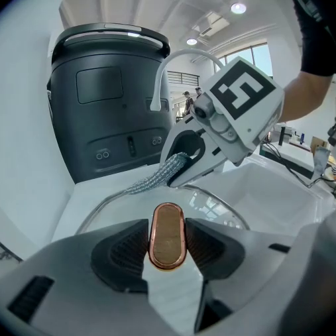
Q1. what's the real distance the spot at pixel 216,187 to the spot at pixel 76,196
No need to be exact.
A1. 397 mm

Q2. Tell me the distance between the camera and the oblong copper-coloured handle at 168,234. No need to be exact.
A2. 94 mm

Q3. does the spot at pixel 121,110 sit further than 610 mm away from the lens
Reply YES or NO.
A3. NO

